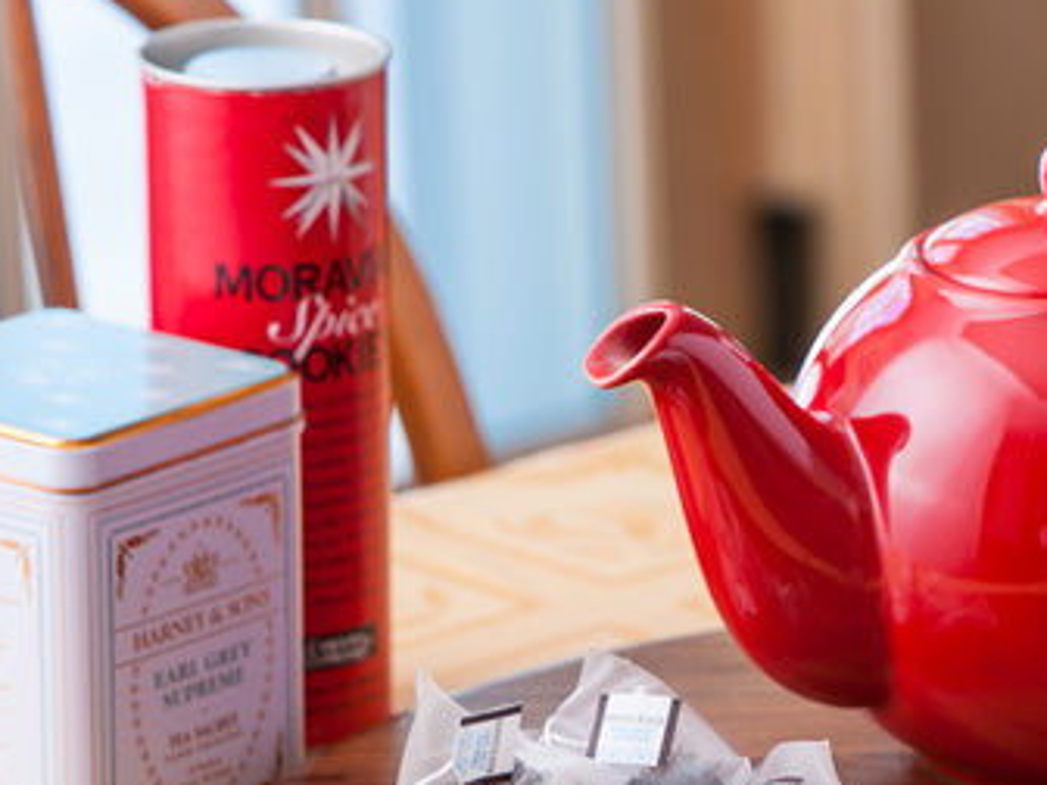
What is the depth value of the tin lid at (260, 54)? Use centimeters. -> 124.3 cm
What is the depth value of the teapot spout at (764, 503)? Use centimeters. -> 114.0 cm
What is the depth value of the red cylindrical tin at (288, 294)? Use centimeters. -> 120.6 cm
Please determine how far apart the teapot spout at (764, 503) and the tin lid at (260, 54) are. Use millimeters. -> 224 mm
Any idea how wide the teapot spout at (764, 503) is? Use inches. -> 2.0 in
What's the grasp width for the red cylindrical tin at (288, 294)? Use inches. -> 2.6 in
